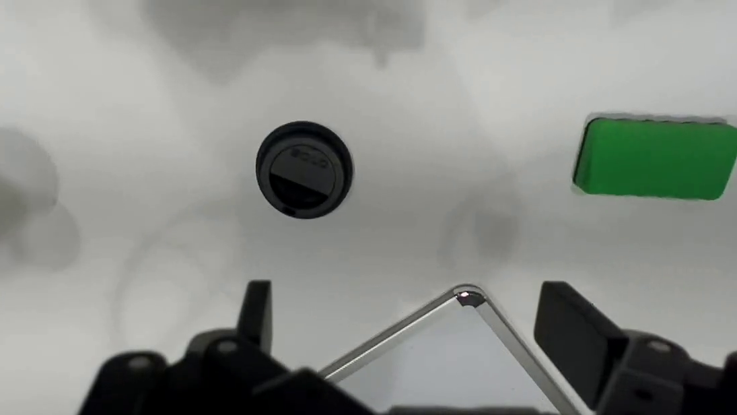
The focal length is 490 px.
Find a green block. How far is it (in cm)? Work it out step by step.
Pixel: (655, 157)
Endpoints: (653, 197), (657, 116)
Apparent span = √((657 - 653)² + (197 - 116)²) = 81 px
Real span ≈ 6.2 cm
Distance = focal length · real span / apparent span = 490 · 6.2 / 81 = 37.5 cm
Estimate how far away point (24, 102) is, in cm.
40.0
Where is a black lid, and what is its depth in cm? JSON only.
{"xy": [303, 169], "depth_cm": 40.4}
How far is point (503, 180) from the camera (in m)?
0.403
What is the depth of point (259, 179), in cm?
41.1
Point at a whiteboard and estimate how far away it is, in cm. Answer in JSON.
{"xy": [447, 364], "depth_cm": 48.0}
